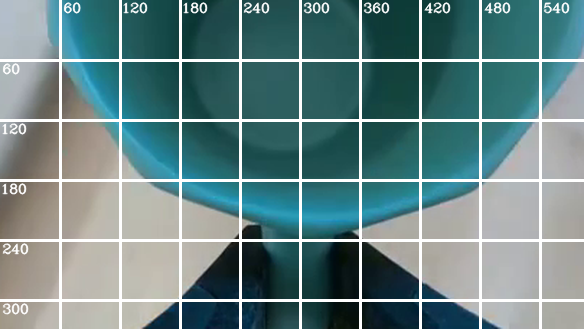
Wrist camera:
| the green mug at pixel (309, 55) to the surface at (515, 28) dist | 5.5 cm |
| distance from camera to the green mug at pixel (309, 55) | 13.2 cm |
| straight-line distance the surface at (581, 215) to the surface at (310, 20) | 21.9 cm |
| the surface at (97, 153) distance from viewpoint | 25.0 cm |
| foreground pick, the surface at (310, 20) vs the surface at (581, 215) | the surface at (310, 20) |
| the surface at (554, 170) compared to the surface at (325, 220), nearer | the surface at (325, 220) |
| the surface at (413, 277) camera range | 8.0 cm |
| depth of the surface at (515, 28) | 9.4 cm |
